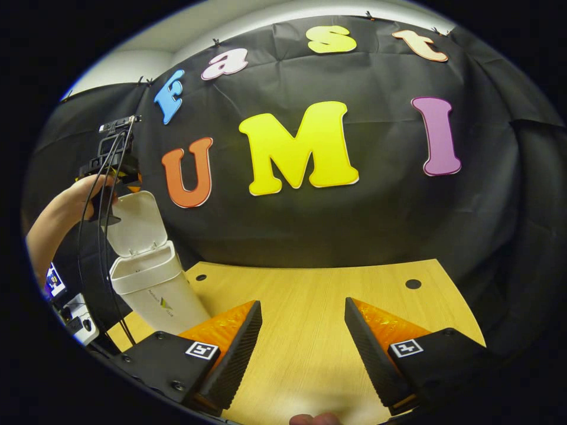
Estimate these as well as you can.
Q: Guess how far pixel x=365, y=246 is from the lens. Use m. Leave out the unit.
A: 0.603
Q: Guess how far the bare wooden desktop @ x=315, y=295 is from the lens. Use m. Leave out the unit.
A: 0.534
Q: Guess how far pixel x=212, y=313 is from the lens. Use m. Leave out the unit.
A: 0.491
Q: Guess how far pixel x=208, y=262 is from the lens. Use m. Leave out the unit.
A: 0.843
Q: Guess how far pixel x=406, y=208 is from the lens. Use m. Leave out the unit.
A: 0.513
